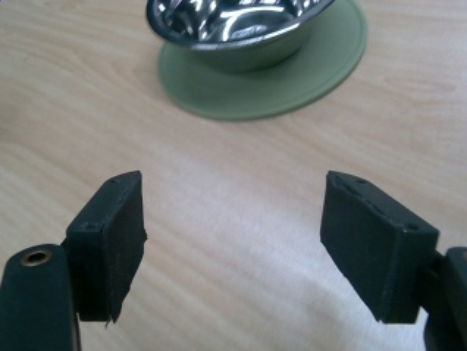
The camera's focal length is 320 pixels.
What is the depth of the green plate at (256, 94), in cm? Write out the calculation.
Actual size ≈ 14.3 cm
Opposite edges: (168, 93), (366, 42)
Size in pixels = √((366 - 168)² + (93 - 42)²) = 204 px
Depth = focal length · actual size / size in pixels = 320 · 14.3 / 204 = 22.4 cm
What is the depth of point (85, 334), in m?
0.168
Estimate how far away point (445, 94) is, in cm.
18.2
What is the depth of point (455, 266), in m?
0.062
